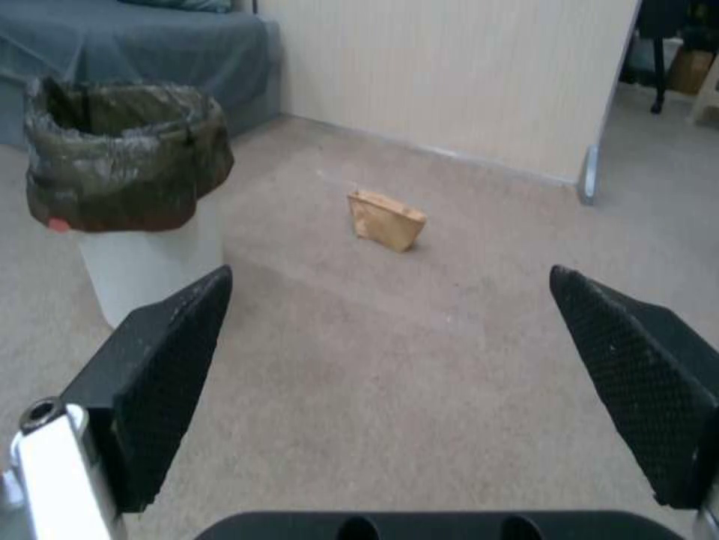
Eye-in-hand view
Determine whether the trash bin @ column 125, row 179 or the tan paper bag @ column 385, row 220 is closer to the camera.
The trash bin.
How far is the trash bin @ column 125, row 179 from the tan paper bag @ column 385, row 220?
54.1 cm.
